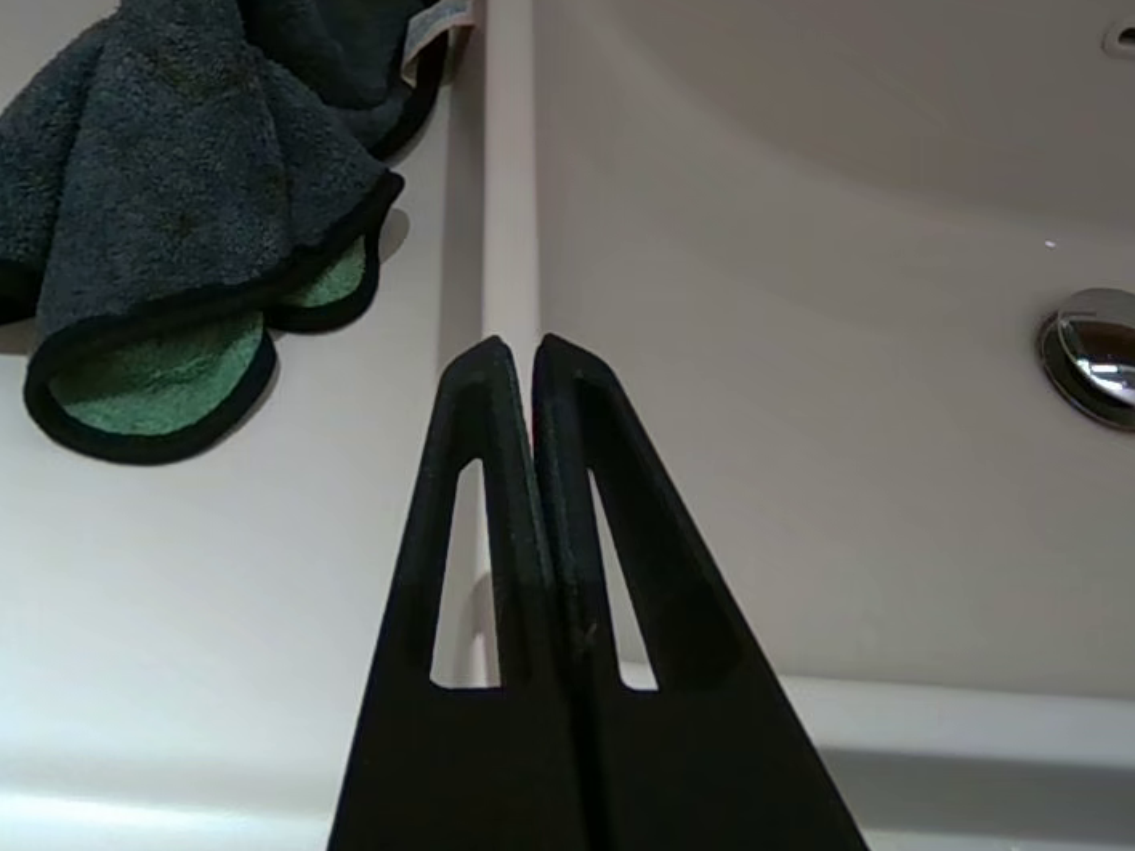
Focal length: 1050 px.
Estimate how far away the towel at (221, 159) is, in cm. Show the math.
Real span ~ 11.9 cm
Endpoints: (66, 45), (379, 275)
Apparent span = sqrt((379 - 66)**2 + (275 - 45)**2) = 388 px
Distance = focal length * real span / apparent span = 1050 * 11.9 / 388 = 32.2 cm
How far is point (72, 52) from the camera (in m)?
0.294
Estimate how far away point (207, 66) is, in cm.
29.9
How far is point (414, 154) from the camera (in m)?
0.395
